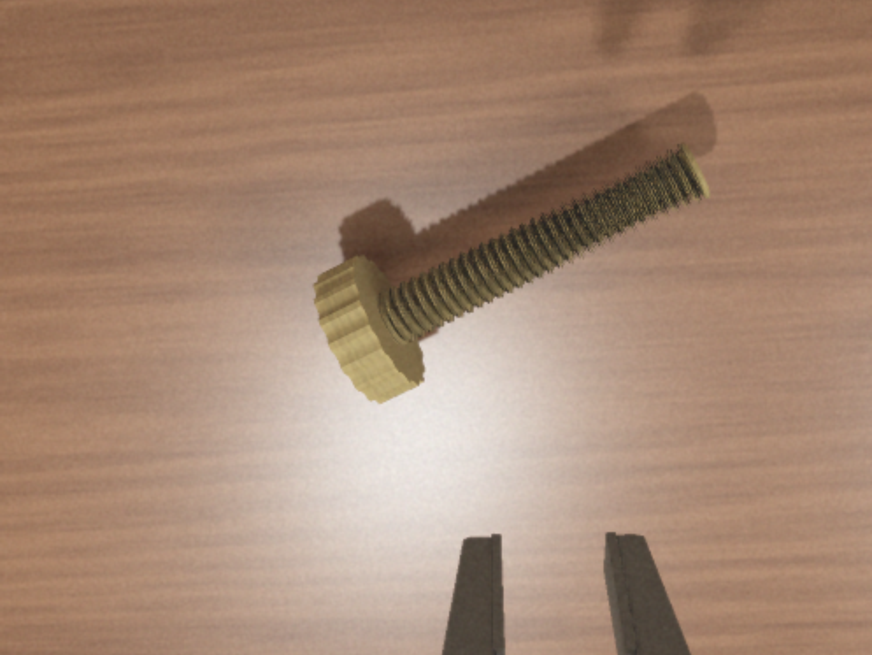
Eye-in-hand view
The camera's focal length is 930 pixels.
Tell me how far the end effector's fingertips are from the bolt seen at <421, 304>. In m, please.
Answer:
0.110
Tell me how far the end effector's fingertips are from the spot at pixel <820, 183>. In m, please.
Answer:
0.155
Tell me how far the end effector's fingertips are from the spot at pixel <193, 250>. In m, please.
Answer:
0.166
